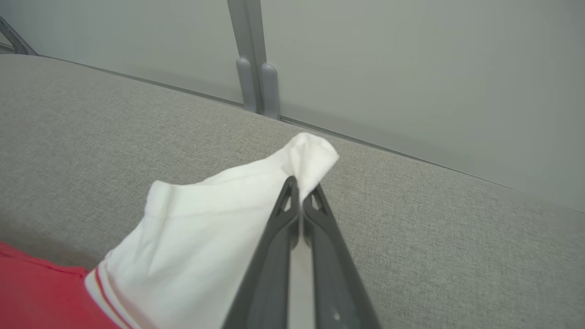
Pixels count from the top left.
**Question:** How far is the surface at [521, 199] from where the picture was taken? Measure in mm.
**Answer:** approximately 229 millimeters

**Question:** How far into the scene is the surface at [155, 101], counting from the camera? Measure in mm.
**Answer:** approximately 280 millimeters

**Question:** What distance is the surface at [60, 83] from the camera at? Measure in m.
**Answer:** approximately 0.31 meters

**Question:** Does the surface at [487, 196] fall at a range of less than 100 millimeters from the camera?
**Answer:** no

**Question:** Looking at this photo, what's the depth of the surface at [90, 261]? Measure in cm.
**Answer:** approximately 18 centimeters

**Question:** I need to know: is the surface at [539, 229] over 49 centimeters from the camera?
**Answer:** no

